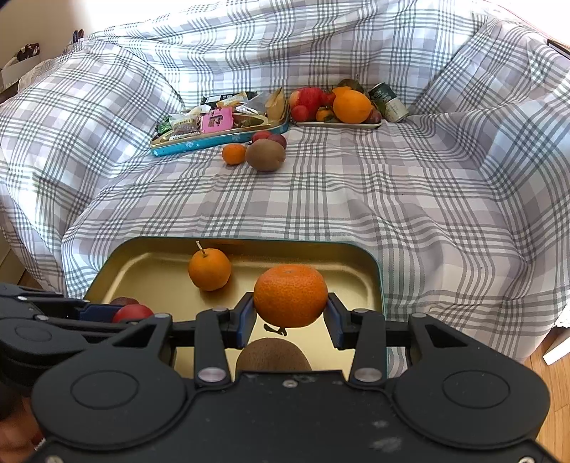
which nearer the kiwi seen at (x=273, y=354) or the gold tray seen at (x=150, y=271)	The kiwi.
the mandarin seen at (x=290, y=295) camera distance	12.6 cm.
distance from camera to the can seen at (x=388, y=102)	51.8 cm.
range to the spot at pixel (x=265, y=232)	29.5 cm.
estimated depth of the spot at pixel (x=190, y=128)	48.5 cm.
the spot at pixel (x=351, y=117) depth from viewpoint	46.4 cm.
